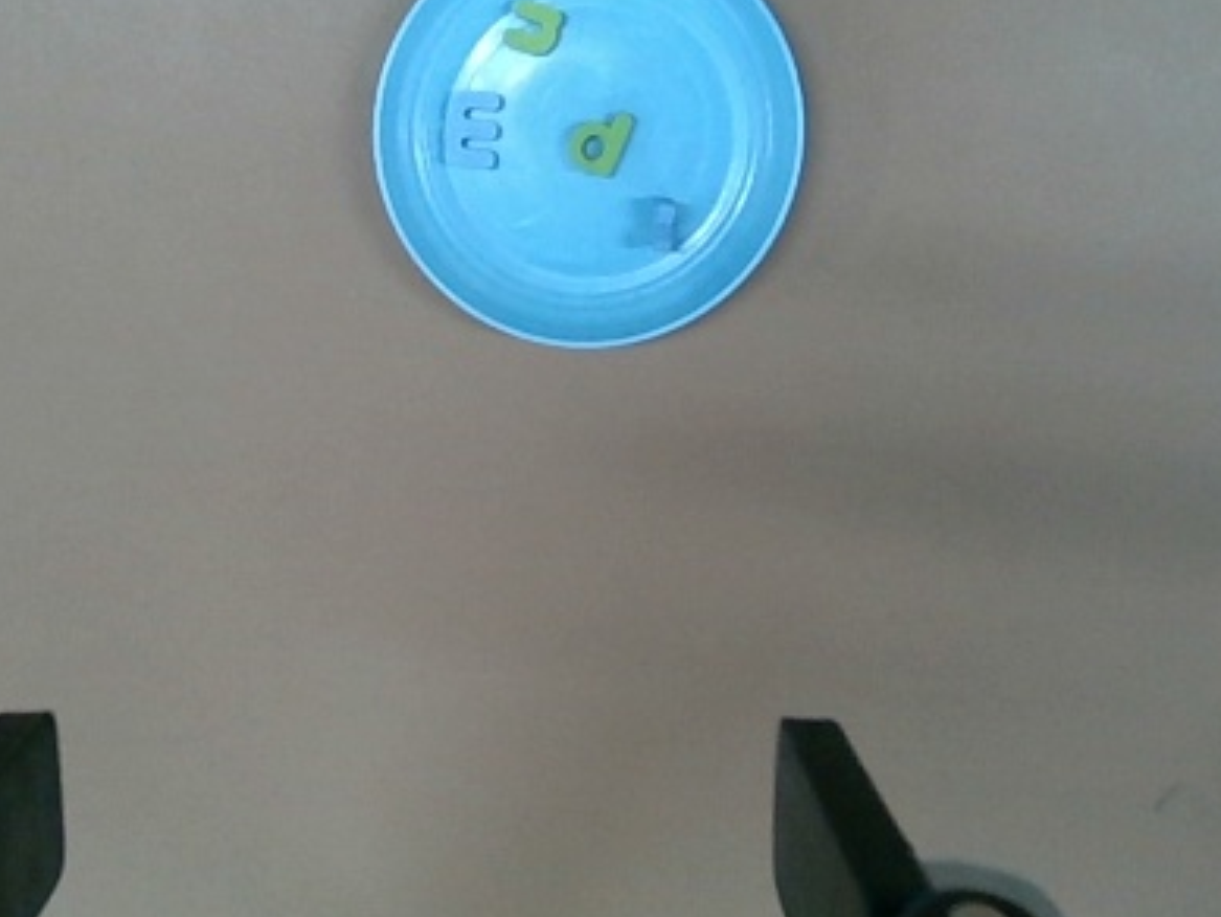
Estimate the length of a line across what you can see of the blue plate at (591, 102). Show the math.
True size ≈ 19.9 cm
Opposite edges: (375, 131), (801, 131)
Size in the image = 801 - 375 = 426 px
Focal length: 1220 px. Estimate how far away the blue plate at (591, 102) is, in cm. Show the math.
Depth = focal length * true size / size in the image = 1220 * 19.9 / 426 = 57.0 cm
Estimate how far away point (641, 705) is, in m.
0.64
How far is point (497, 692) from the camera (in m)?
0.65
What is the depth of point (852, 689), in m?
0.63
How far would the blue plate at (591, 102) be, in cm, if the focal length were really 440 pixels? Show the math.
Depth = focal length * true size / size in the image = 440 * 19.9 / 426 = 20.6 cm
